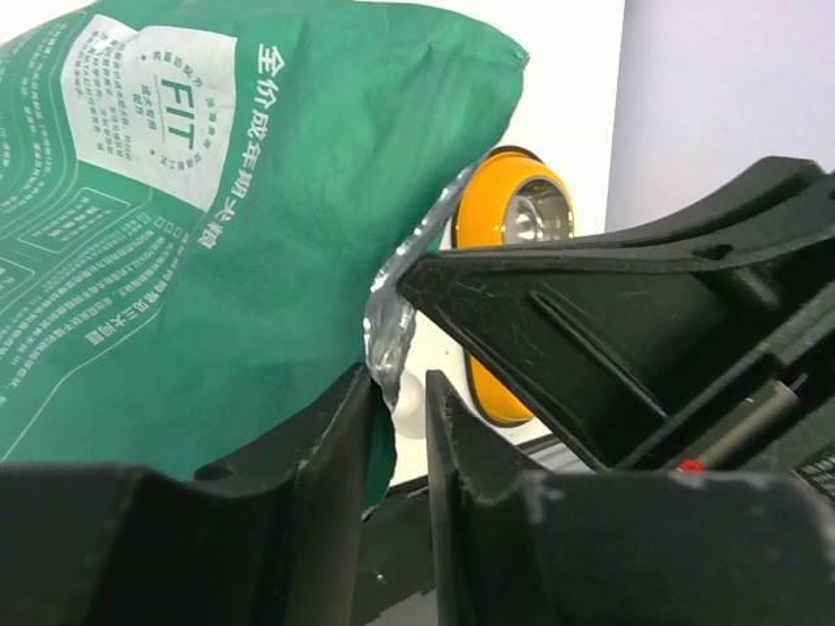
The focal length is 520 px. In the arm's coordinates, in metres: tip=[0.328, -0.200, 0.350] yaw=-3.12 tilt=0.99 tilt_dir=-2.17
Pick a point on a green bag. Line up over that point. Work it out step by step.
Green bag: pixel (218, 163)
Where the gripper would land: (397, 377)
Gap right in the picture: about -0.034 m
Gap up in the picture: about 0.063 m
Picture right, in the arm's axes = (cos(yaw), sin(yaw)) = (cos(-3.12), sin(-3.12)) = (-1.000, -0.022)
Picture up, in the arm's axes = (-sin(yaw), cos(yaw)) = (0.022, -1.000)
Move = gap right * picture right + gap up * picture up = -0.034 * (-1.000, -0.022) + 0.063 * (0.022, -1.000) = (0.035, -0.062) m
New position = tip + move = (0.328, -0.200) + (0.035, -0.062) = (0.363, -0.262) m
Length of the move = sqrt(0.035^2 + (-0.062)^2) = 0.071 m
Lined up already (within 0.02 m)? 0.071 >= 0.02, so no
